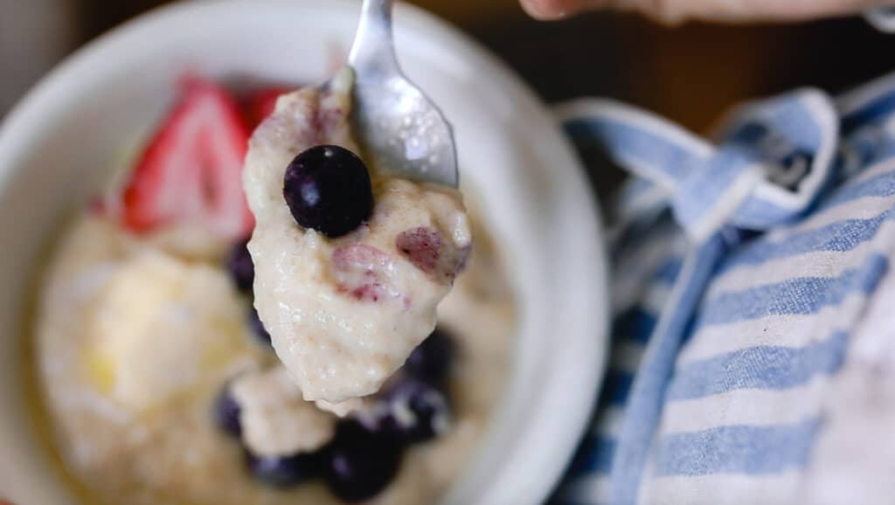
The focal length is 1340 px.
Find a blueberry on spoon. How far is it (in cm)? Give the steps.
Pixel: (329, 190)
Endpoints: (296, 155), (360, 224)
Size in pixels = sqrt((360 - 296)^2 + (224 - 155)^2) = 94 px
Real size: about 1.3 cm
Depth = focal length * real size / size in pixels = 1340 * 1.3 / 94 = 18.5 cm
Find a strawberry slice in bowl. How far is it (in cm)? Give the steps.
Pixel: (192, 167)
Endpoints: (173, 224), (219, 86)
Size in pixels = sqrt((219 - 173)^2 + (224 - 86)^2) = 145 px
Real size: about 2.9 cm
Depth = focal length * real size / size in pixels = 1340 * 2.9 / 145 = 26.8 cm
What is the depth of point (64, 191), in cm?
26.4
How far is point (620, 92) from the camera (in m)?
0.327
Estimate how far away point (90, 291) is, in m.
0.255
